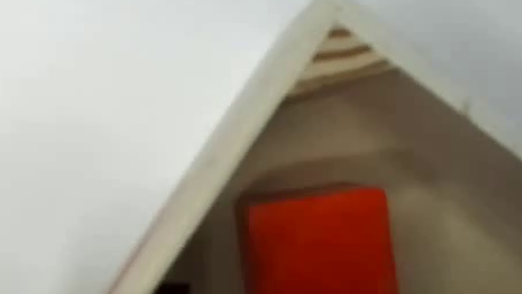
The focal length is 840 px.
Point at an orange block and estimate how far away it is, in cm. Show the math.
Location: (312, 234)
Opposite edges: (243, 273), (392, 254)
Apparent span = sqrt((392 - 243)^2 + (273 - 254)^2) = 150 px
True span ≈ 3.3 cm
Depth = focal length * true span / apparent span = 840 * 3.3 / 150 = 18.5 cm
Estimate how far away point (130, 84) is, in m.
0.200
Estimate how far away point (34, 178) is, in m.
0.199
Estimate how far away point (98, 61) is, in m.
0.198
